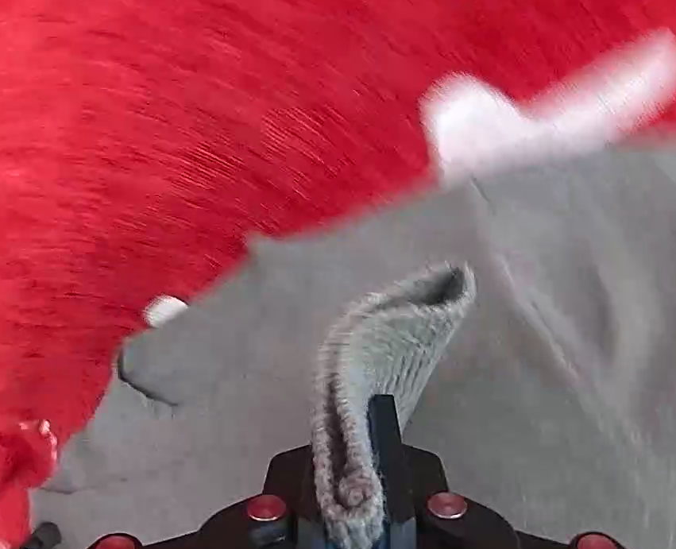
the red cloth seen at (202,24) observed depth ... 16 centimetres
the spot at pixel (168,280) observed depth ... 27 centimetres
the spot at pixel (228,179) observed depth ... 22 centimetres
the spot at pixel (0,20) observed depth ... 13 centimetres
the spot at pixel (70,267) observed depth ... 24 centimetres
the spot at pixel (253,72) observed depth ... 18 centimetres
